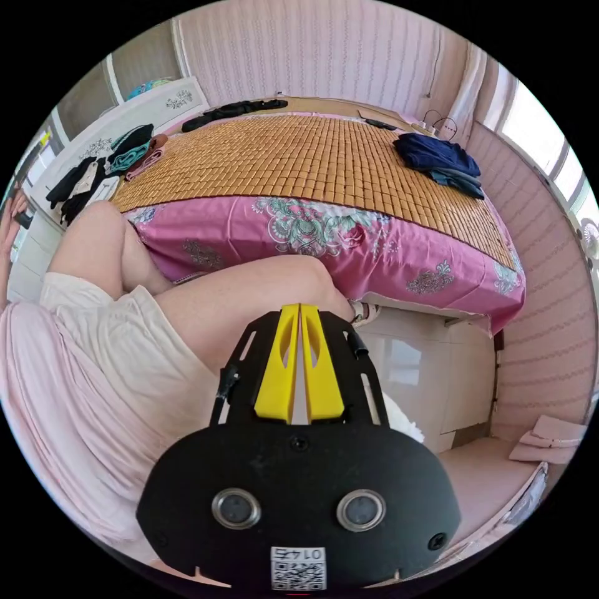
(1) How far back from the lens is the spot at (274,207) in inches?
Solution: 14.6 in
(2) How far back from the lens is the spot at (424,279) in inches?
Solution: 15.8 in
(3) How far back from the lens is the spot at (265,387) in inches?
Solution: 2.6 in
(4) How far back from the lens is the spot at (450,299) in inches?
Solution: 18.1 in
